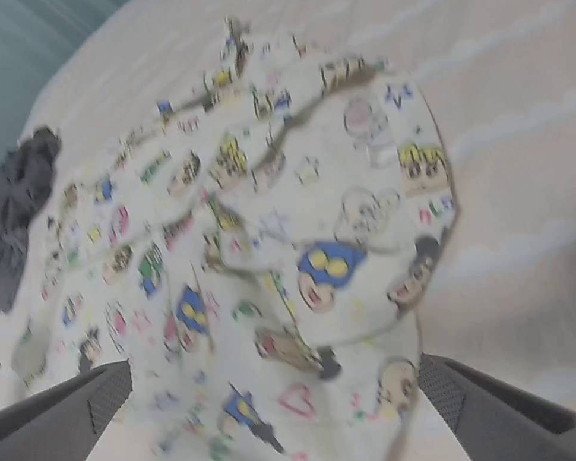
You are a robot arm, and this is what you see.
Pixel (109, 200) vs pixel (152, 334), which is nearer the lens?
pixel (152, 334)

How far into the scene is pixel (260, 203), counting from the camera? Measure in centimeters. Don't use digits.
twenty-six centimetres

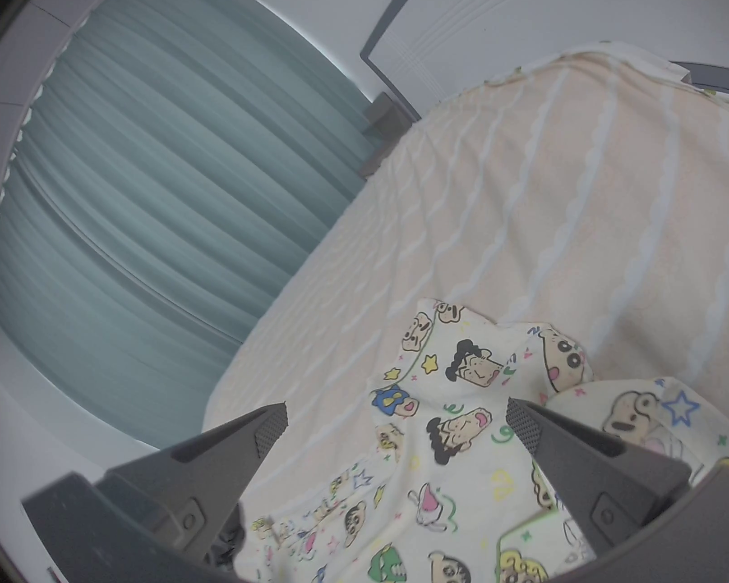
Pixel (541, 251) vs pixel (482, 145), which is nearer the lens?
pixel (541, 251)

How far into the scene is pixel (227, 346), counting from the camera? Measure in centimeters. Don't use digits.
one hundred forty-eight centimetres

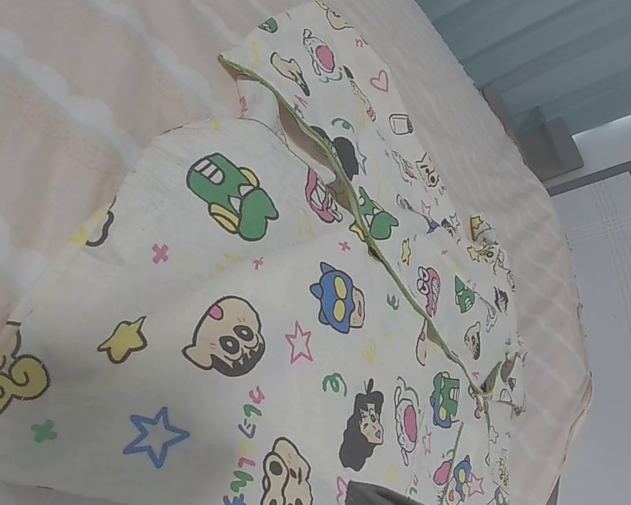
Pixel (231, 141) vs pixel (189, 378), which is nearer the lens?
pixel (189, 378)

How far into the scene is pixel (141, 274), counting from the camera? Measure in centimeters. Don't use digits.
twelve centimetres

